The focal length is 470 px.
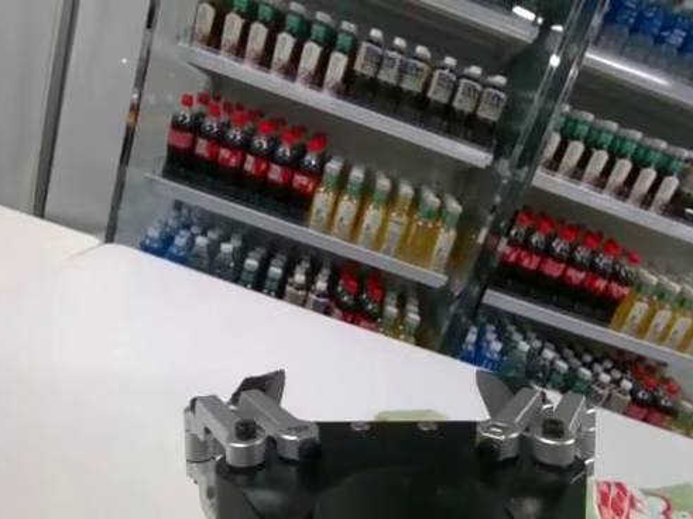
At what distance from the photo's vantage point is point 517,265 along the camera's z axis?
4.435 feet

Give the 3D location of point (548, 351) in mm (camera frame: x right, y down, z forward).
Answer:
(618, 282, 1403)

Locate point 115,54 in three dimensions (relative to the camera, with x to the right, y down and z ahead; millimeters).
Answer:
(-891, -789, 1811)

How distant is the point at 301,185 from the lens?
131.6 centimetres

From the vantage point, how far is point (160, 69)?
1.235 metres

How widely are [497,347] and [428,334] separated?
8.66 inches

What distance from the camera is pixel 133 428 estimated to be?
0.340 m

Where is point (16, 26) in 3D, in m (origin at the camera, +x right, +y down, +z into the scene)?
(-1.264, -0.893, 1.809)

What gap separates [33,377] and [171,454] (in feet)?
0.414

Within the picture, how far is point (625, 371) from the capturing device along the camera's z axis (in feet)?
4.956

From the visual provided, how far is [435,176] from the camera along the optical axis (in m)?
1.591

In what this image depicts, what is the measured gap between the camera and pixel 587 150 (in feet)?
4.299

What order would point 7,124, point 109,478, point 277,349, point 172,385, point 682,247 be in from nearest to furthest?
point 109,478, point 172,385, point 277,349, point 682,247, point 7,124

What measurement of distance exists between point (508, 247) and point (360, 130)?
2.046 feet

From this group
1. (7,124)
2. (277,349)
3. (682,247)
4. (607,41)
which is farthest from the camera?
(7,124)

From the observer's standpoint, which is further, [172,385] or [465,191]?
[465,191]

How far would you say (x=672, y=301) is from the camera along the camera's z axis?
1362 millimetres

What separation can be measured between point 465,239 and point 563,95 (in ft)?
1.428

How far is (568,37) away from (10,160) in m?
2.097

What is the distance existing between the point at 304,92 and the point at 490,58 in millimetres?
613

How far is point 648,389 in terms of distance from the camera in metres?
1.405

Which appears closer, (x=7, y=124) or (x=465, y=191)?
(x=465, y=191)

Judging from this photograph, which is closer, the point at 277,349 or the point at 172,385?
the point at 172,385
